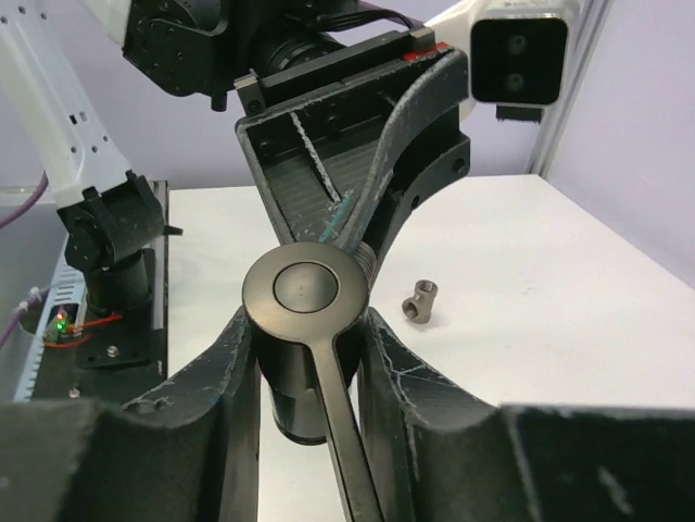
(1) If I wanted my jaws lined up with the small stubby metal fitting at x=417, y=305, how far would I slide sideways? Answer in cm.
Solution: right 11.2 cm
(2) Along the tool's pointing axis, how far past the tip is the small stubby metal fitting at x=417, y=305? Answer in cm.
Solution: 21.1 cm
